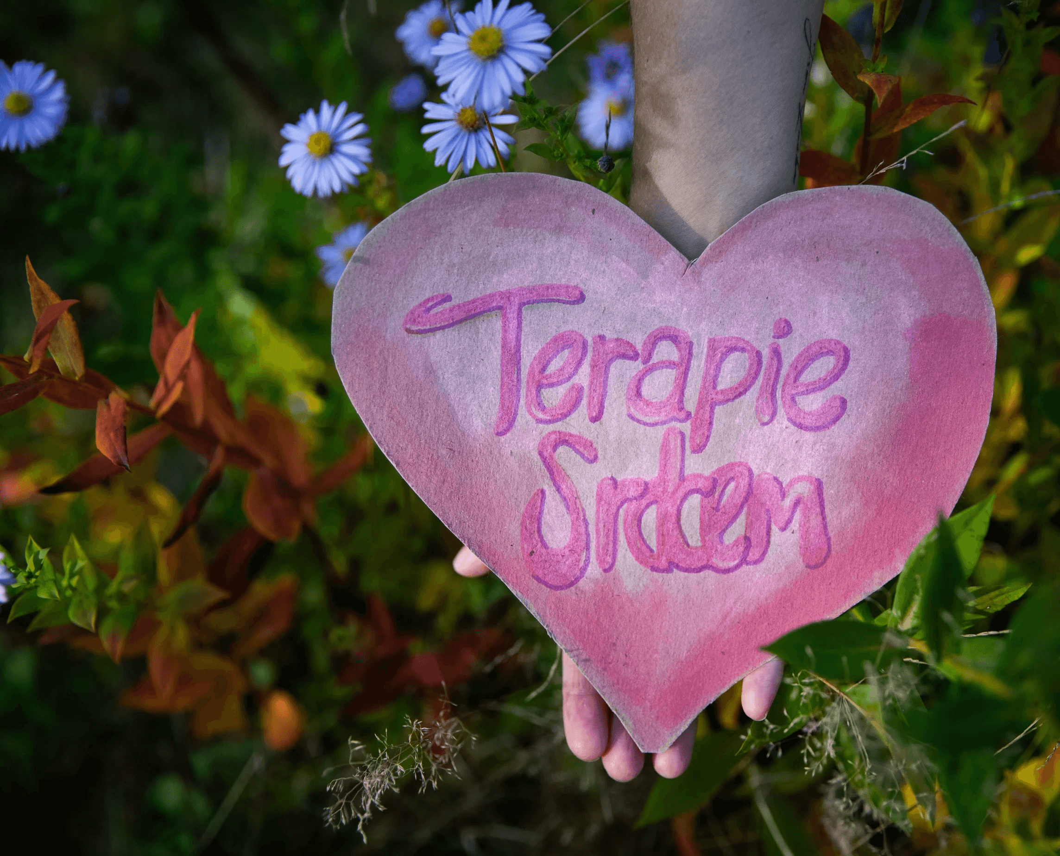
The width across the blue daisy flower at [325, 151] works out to 3.5 centimetres.
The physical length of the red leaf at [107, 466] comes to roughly 5.3 centimetres.
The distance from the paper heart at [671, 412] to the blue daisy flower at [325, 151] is 17.7 centimetres.
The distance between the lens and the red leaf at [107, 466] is 36.9 centimetres.
